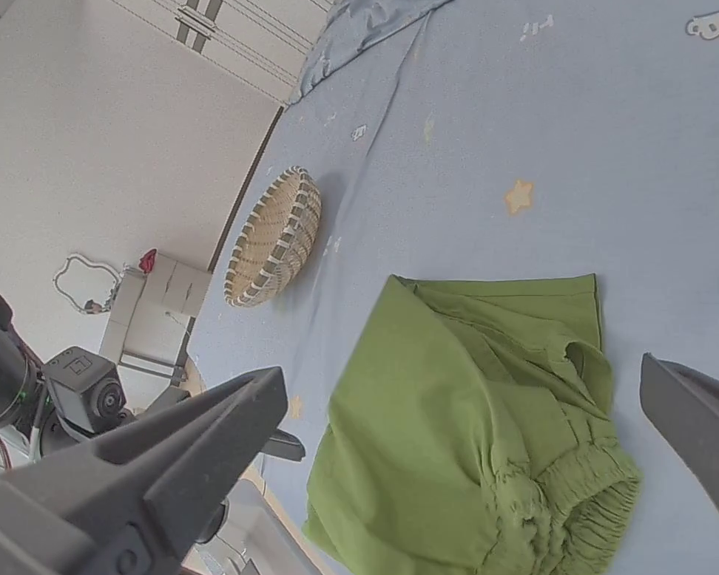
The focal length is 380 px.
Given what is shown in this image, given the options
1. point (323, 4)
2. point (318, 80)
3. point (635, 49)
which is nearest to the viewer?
point (635, 49)

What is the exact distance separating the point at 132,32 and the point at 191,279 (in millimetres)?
2166

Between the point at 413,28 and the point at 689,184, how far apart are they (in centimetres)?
69.1

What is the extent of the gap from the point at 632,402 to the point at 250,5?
210.1 cm

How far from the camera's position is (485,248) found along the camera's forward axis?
0.350 metres

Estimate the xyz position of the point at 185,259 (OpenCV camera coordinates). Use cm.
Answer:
(-157.4, -20.0, 345.7)

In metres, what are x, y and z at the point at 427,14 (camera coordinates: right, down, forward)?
(0.119, -0.554, 0.648)

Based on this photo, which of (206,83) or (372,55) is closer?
(372,55)

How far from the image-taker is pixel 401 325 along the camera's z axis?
0.330 meters

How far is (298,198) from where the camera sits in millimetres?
627

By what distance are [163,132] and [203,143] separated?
36.9 centimetres

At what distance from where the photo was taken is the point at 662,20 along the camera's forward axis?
8.53 inches

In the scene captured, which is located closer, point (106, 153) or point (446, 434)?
point (446, 434)

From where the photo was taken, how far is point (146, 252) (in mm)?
3304

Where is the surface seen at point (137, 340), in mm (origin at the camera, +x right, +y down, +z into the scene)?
(-1946, 527, 3329)

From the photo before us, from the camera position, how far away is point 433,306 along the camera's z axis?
36.1 centimetres

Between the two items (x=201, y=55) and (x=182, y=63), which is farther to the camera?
(x=182, y=63)

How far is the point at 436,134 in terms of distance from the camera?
475 mm

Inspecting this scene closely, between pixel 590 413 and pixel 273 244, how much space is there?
727mm

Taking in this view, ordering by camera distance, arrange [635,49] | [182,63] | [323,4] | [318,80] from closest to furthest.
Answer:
[635,49], [318,80], [323,4], [182,63]

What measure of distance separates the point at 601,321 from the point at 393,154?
0.413m

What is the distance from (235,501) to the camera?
0.588 meters

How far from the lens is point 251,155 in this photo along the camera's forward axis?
350.8cm
